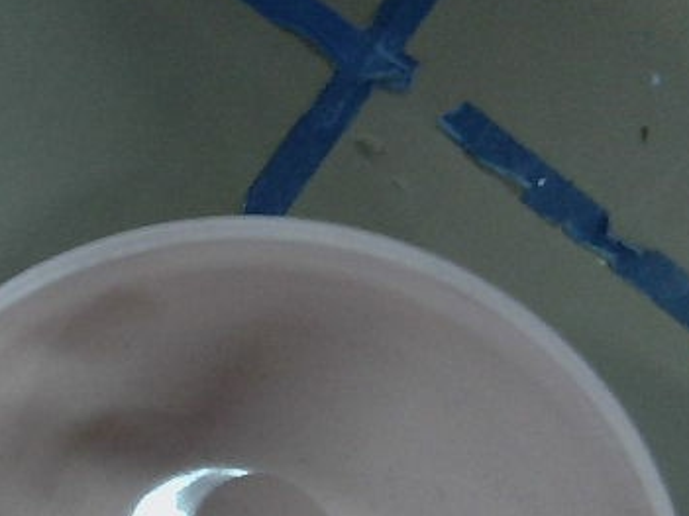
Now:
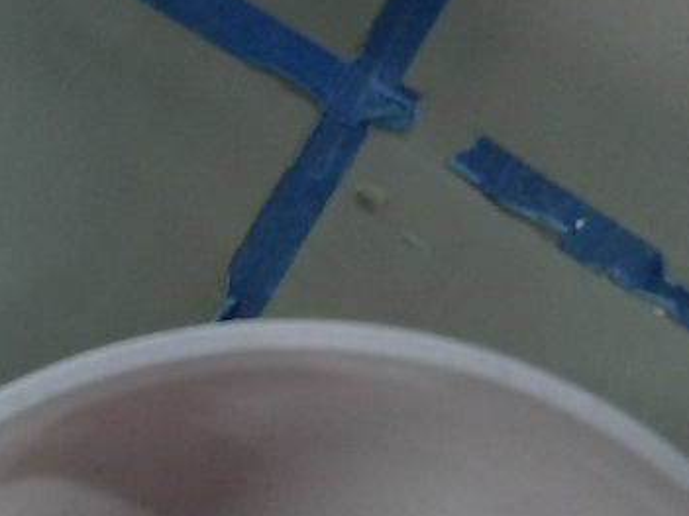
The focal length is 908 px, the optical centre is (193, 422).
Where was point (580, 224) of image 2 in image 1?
[541, 182]
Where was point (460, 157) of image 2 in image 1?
[446, 118]
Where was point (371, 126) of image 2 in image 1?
[375, 85]
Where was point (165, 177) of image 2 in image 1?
[200, 114]
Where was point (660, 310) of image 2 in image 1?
[602, 261]
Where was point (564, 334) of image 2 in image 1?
[520, 274]
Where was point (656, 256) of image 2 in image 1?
[603, 214]
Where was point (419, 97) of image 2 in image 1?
[416, 64]
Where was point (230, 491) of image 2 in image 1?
[231, 376]
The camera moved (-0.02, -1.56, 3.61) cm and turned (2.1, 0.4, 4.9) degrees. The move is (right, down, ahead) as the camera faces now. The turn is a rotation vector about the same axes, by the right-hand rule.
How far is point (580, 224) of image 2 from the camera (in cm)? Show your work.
Match in image 1: (541, 182)
Lens distortion: small
With the camera's turn undone = (541, 182) rotated by (-2.1, -0.4, -4.9) degrees = (510, 190)
Parallax in x = 510 − 580 = -70 px
Pixels from centre = 510 − 193 = 317 px
Depth = (focal length × move right − pixels from centre × move ahead) ÷ parallax = (908 × (-0.02) − 317 × 3.61) ÷ (-70) = (-18.16 − 1144.37) ÷ (-70) = -1162.53 ÷ (-70) = 16.6 cm
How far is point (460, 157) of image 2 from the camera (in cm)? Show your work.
Match in image 1: (446, 118)
Lens distortion: small
With the camera's turn undone = (446, 118) rotated by (-2.1, -0.4, -4.9) degrees = (411, 135)
Parallax in x = 411 − 460 = -49 px
Pixels from centre = 411 − 193 = 218 px
Depth = (focal length × move right − pixels from centre × move ahead) ÷ parallax = (908 × (-0.02) − 218 × 3.61) ÷ (-49) = (-18.16 − 786.98) ÷ (-49) = -805.14 ÷ (-49) = 16.4 cm
